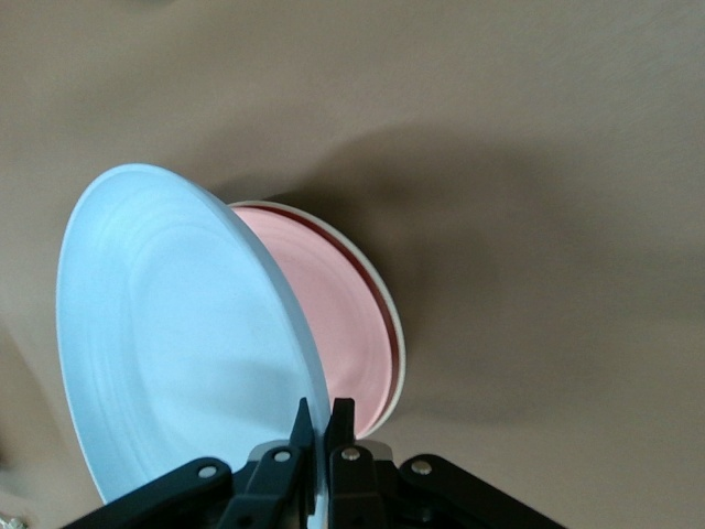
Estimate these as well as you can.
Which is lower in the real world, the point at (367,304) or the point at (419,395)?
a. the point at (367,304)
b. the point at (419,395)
b

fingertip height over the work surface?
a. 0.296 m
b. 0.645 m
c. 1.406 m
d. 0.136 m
d

